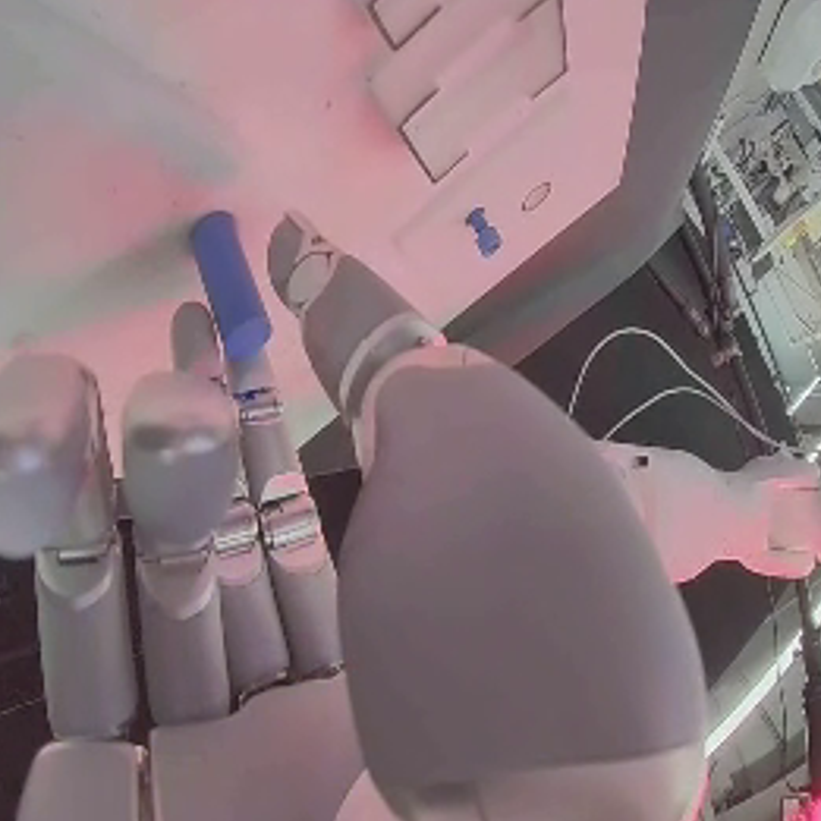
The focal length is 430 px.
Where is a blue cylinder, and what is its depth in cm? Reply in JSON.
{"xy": [240, 312], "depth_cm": 12.1}
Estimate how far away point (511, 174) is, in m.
0.209
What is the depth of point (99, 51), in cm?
7.6
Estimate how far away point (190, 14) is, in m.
0.082
